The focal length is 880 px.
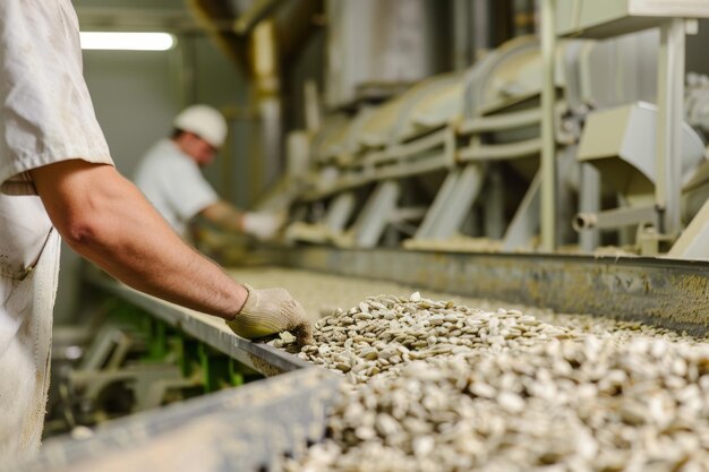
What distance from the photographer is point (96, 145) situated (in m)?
1.56

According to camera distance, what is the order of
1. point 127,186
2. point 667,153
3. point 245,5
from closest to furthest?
1. point 127,186
2. point 667,153
3. point 245,5

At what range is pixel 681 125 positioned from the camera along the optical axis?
2.73 m

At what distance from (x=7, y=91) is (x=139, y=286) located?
413 millimetres

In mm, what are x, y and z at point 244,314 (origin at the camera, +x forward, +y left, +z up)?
(1837, 230, -163)

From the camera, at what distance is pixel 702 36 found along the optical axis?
132 inches

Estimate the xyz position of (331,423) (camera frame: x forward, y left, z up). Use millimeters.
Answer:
(1215, 32, -259)

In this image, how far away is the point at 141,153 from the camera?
9.38 m

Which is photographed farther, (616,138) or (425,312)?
(616,138)

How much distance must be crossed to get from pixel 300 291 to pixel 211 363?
85cm

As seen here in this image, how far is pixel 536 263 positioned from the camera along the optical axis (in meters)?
2.79

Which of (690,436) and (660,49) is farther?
(660,49)

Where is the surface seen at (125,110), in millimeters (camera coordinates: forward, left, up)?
(9336, 2431, 1333)

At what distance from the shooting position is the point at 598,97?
3.41 meters

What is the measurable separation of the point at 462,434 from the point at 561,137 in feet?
8.01

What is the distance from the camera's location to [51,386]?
500cm

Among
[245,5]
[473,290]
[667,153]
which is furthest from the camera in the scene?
[245,5]

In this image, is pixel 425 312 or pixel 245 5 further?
pixel 245 5

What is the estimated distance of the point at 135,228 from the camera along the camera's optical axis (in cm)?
155

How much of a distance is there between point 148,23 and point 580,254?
7.19 meters

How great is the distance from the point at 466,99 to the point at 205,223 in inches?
212

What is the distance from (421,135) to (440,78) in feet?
2.17

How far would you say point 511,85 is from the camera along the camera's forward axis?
13.0ft
